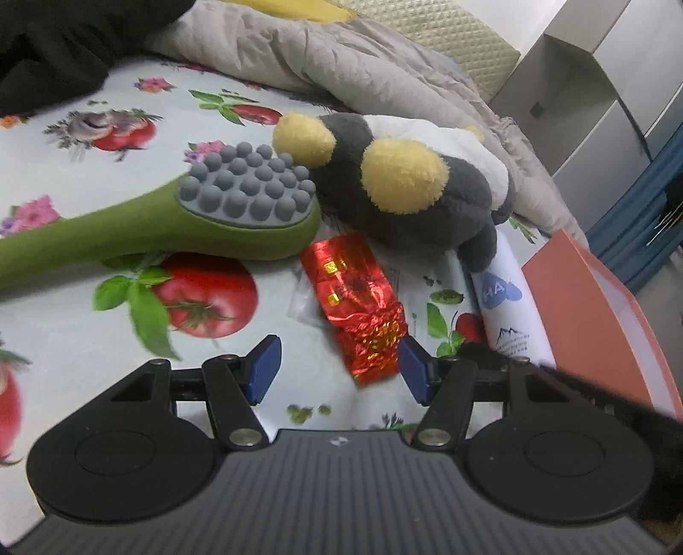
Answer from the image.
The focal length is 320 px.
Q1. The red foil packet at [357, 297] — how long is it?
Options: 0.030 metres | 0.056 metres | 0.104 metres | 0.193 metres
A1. 0.104 metres

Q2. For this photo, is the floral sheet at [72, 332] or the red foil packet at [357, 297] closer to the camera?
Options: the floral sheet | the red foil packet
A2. the floral sheet

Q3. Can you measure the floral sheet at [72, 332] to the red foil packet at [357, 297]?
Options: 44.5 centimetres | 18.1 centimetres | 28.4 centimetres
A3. 18.1 centimetres

